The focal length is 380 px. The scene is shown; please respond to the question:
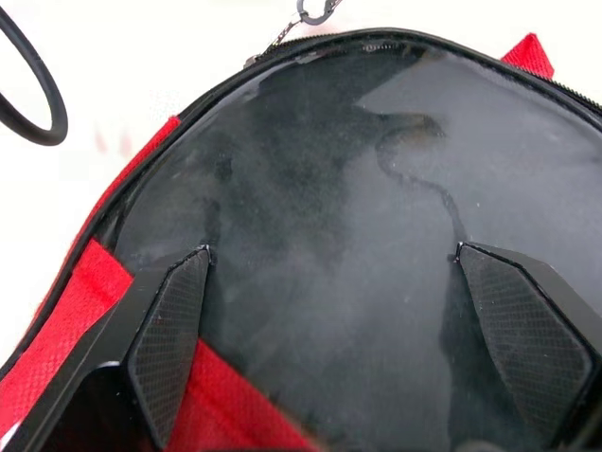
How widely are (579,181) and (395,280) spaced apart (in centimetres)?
6.5

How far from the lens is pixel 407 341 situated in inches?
3.69

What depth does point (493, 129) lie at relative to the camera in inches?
4.72

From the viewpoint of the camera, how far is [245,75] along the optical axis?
0.128 m

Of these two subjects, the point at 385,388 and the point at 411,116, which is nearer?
the point at 385,388

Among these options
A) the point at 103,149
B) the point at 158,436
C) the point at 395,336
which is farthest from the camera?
the point at 103,149

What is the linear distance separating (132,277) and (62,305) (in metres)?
0.018

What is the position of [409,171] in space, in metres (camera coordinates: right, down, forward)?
(0.033, -0.017, 0.115)

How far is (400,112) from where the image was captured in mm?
123

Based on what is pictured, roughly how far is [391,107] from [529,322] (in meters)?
0.079

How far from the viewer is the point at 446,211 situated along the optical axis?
0.110 meters

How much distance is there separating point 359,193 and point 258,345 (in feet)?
0.171

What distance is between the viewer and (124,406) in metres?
0.062

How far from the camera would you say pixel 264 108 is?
124 mm

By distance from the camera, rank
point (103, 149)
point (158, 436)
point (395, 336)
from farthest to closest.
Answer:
point (103, 149) → point (395, 336) → point (158, 436)

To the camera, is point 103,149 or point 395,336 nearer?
point 395,336

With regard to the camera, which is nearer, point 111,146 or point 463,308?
point 463,308

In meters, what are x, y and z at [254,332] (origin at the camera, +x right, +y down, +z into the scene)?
(-0.012, 0.027, 0.094)

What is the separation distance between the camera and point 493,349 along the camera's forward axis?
0.082 metres

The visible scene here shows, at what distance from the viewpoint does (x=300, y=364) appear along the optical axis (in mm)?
90

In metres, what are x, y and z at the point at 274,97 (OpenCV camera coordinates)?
(-0.009, -0.043, 0.125)

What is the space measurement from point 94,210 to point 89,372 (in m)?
0.076

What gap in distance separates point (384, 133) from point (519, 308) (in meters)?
0.067
